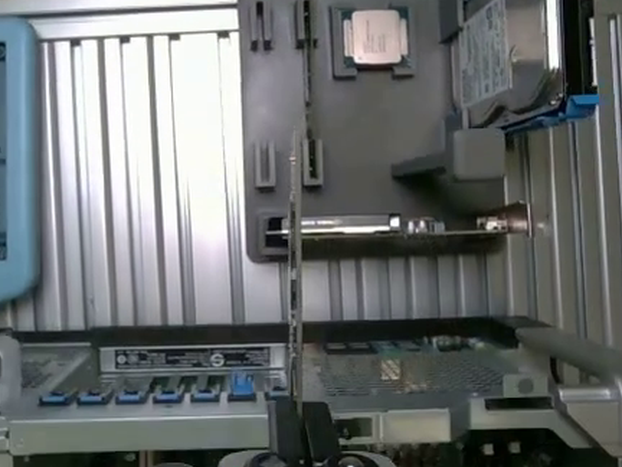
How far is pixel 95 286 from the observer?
43.7 cm

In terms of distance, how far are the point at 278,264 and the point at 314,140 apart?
103mm

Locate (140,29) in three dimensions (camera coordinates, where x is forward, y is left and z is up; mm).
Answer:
(437, 137, 164)

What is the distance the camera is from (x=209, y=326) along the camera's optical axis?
1.448 ft

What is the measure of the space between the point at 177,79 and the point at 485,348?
313 millimetres

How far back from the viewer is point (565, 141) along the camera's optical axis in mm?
482

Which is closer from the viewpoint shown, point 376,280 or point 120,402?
point 120,402

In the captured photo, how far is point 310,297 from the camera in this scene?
0.46 meters

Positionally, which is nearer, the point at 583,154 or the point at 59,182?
the point at 59,182

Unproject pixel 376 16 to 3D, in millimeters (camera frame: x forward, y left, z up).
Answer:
(439, -51, 169)

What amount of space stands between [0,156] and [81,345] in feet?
0.51

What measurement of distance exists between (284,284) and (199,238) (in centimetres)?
7.7

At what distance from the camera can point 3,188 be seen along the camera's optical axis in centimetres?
39.9

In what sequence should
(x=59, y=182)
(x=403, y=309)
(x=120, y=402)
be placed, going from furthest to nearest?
(x=403, y=309)
(x=59, y=182)
(x=120, y=402)

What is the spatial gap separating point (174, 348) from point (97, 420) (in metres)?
0.15

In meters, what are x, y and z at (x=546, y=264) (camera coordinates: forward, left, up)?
(0.482, -0.190, -0.024)

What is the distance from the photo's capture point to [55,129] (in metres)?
0.43

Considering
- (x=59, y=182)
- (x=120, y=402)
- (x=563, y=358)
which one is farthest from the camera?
(x=59, y=182)

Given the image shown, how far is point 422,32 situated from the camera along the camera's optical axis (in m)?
0.46

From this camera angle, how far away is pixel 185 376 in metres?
0.42

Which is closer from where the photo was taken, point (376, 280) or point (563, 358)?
point (563, 358)

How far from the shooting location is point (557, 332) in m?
0.41

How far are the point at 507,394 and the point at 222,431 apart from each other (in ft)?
0.50
